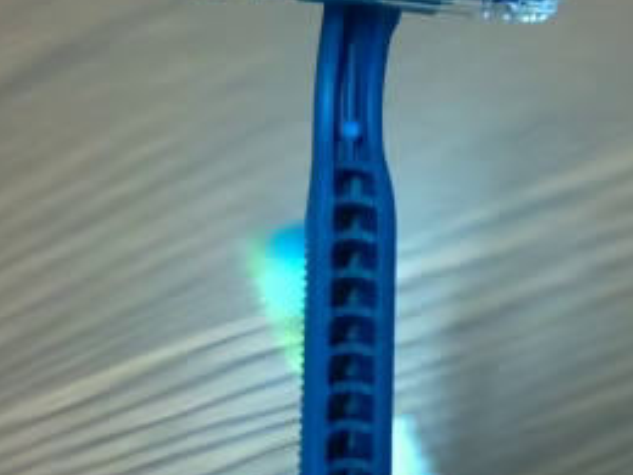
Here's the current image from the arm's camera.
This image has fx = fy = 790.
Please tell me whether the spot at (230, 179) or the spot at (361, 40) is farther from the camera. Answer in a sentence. Of the spot at (230, 179) and the spot at (361, 40), the more remote from the camera is the spot at (230, 179).
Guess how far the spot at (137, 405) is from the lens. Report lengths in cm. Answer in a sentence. From the lens, the spot at (137, 405) is about 26.6cm away.
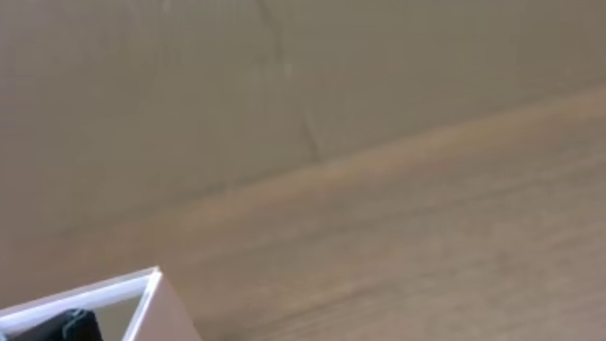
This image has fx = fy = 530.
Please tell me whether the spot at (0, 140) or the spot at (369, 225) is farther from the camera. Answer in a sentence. Of the spot at (0, 140) and the spot at (369, 225), the more remote from the camera is the spot at (0, 140).
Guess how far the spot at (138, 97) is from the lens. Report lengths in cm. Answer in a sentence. From the lens, the spot at (138, 97) is about 63.7cm away.
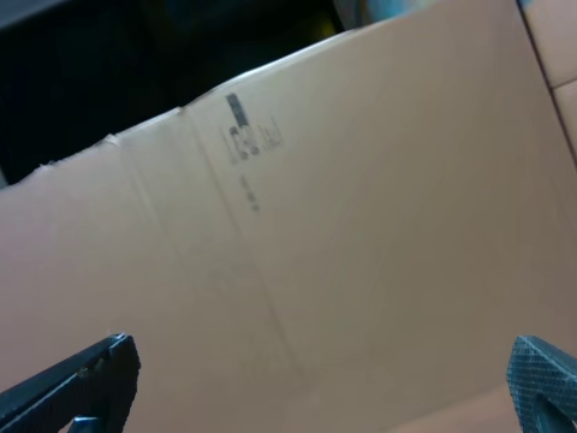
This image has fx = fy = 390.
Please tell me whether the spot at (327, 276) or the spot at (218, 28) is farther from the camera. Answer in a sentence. Of the spot at (327, 276) and the spot at (218, 28), the more remote from the camera is the spot at (218, 28).
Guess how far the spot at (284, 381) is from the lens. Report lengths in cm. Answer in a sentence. From the lens, the spot at (284, 381) is about 80.3cm away.
